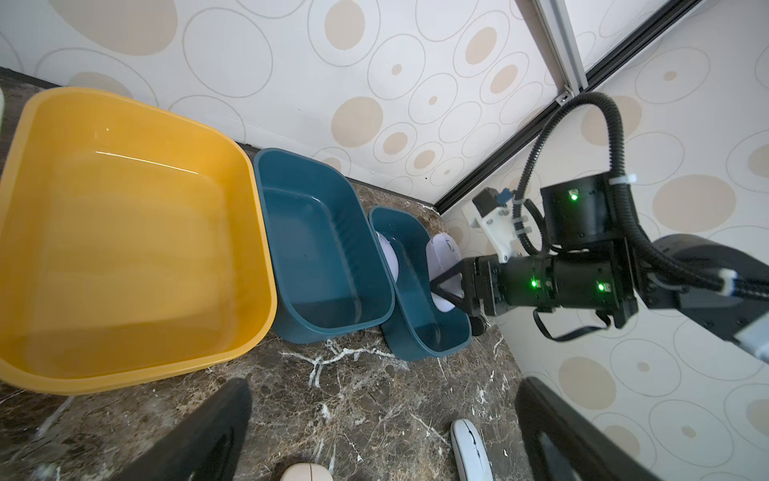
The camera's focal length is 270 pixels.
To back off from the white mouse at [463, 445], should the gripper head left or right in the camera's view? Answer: Left
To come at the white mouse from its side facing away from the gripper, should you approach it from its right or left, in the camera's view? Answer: Right
